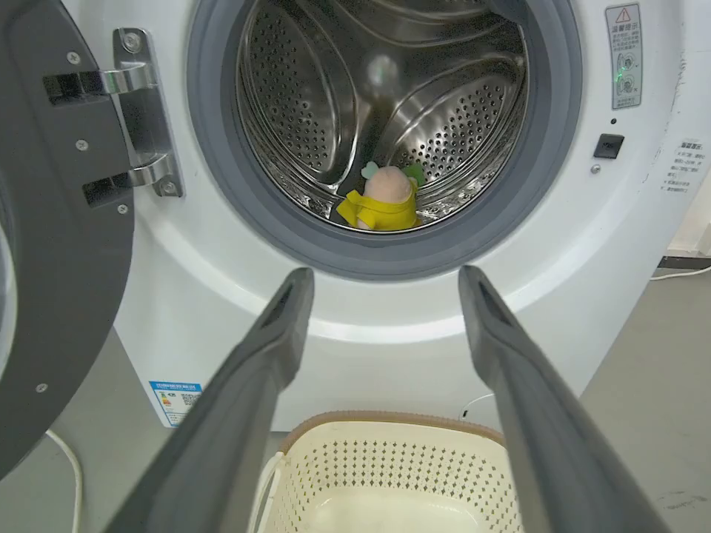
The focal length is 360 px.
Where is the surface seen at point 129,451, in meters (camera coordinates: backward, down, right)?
(-0.575, 0.280, -0.342)

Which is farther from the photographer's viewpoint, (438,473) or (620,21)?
(438,473)

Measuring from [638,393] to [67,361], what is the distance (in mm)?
865

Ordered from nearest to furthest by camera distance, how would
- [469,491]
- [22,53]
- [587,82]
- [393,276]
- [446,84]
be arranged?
[22,53]
[587,82]
[393,276]
[469,491]
[446,84]

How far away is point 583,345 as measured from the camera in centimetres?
42.6

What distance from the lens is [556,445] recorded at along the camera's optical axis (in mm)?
55

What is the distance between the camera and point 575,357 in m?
0.440

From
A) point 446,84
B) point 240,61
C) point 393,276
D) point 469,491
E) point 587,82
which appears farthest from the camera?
point 446,84

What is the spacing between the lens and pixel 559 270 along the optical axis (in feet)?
1.230

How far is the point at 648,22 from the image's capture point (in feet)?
0.818

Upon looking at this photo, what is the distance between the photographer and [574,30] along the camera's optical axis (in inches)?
10.19

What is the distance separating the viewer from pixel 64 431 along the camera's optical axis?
1.962 ft

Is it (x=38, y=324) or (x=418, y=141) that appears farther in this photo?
(x=418, y=141)

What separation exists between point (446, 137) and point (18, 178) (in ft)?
1.768

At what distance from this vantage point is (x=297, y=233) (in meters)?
0.395

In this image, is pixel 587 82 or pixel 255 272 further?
pixel 255 272

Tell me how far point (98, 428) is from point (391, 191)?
59.1 centimetres

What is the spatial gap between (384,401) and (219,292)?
0.869 feet

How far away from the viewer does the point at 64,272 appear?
28.9cm

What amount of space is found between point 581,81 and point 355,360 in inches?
14.98

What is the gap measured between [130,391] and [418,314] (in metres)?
0.530

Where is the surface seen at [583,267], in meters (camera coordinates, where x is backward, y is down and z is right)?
(-0.360, 0.002, 0.241)

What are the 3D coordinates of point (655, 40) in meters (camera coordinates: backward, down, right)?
(-0.254, -0.183, 0.240)
